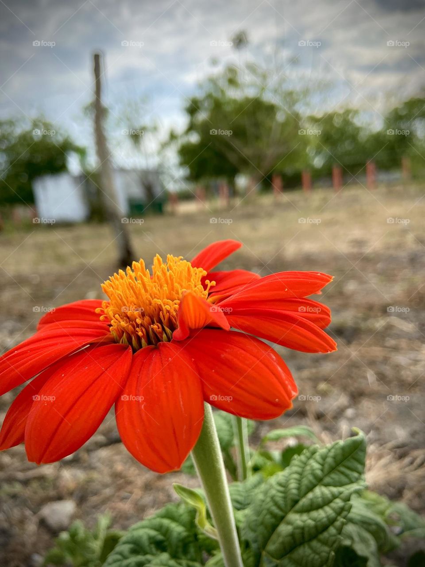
Measured across, the red petal seen at (160, 407) comes to 17 mm.
The estimated width of the green stem seen at (241, 447) is 3 mm.
The distance separating the green leaf seen at (198, 506) and the green stem seen at (241, 447) is roughly 33 mm.
